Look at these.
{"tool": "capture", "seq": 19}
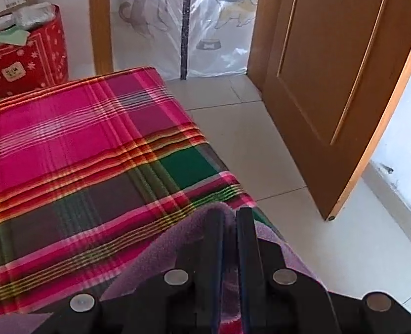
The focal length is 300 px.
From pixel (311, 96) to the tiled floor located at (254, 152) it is 366mm.
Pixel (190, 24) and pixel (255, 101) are 547mm apart.
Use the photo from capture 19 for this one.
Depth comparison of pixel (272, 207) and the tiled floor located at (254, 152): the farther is the tiled floor located at (254, 152).
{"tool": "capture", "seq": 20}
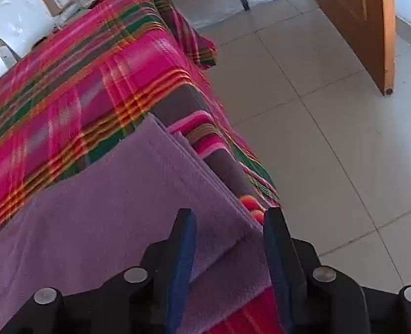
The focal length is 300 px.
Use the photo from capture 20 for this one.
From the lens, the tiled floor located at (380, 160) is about 876mm away.
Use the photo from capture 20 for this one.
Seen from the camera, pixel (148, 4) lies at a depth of 419mm.
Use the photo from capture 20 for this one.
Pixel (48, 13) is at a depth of 1235mm.
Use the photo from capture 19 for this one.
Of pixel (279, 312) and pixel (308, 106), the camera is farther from pixel (308, 106).
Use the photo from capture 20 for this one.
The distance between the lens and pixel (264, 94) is 1253mm.
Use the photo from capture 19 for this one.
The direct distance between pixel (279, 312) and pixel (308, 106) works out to 1152mm.
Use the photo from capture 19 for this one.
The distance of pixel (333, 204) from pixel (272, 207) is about 230mm.
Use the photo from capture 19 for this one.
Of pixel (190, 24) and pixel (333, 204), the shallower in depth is pixel (333, 204).
